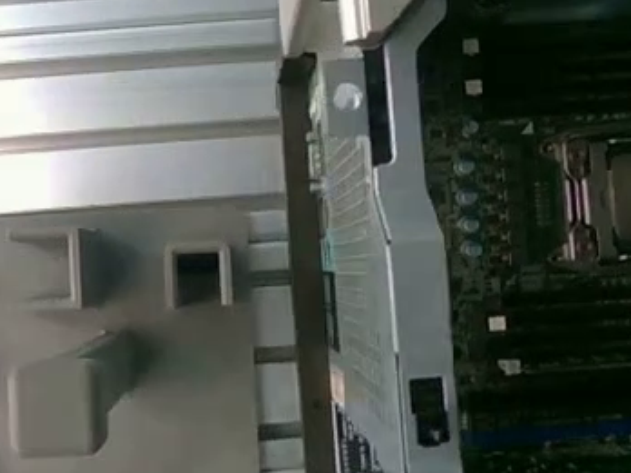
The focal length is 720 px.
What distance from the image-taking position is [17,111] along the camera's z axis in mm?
362

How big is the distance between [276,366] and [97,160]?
14.2 cm

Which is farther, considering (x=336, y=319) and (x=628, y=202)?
(x=628, y=202)

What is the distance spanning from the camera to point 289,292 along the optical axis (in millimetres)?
376

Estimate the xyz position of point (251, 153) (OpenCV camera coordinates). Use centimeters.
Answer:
(-3.4, -4.4, 37.6)

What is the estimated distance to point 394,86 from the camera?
22.9cm

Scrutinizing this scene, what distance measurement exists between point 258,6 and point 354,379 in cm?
20.5

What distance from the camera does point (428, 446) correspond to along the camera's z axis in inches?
8.27

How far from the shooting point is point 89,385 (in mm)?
223

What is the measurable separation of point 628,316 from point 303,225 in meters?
0.169

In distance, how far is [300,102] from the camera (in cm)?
36.0

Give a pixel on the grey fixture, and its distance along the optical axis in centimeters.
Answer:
[194,419], 36.1 centimeters

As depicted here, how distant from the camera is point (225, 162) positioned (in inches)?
14.72

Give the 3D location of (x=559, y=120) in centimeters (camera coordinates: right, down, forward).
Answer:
(12.3, -5.9, 37.7)

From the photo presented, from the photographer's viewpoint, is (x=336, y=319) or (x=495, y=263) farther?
(x=495, y=263)

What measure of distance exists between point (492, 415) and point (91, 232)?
219 mm

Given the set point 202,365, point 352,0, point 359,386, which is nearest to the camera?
point 352,0

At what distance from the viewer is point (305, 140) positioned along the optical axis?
0.358 metres
